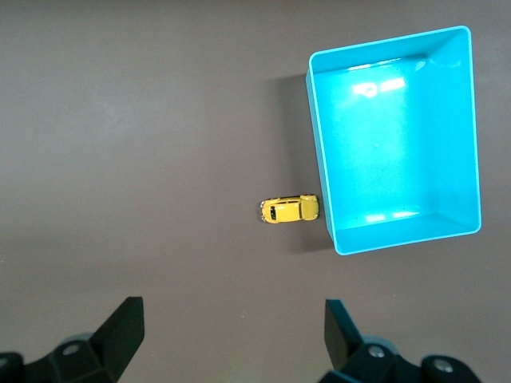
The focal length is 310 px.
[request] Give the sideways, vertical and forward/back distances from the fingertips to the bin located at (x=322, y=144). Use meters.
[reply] Right: 0.119 meters, up: 0.099 meters and forward: 0.349 meters
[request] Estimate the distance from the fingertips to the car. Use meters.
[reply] 0.417 meters
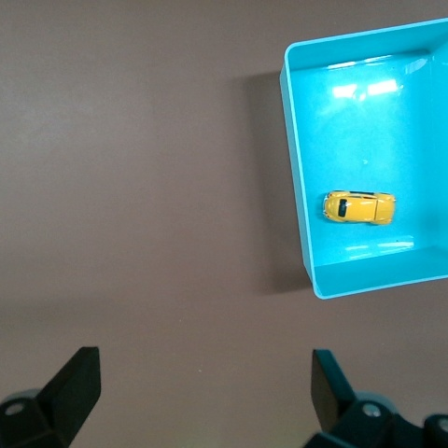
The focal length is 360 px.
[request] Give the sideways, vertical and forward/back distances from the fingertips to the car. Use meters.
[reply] Right: 0.201 meters, up: 0.041 meters and forward: 0.377 meters
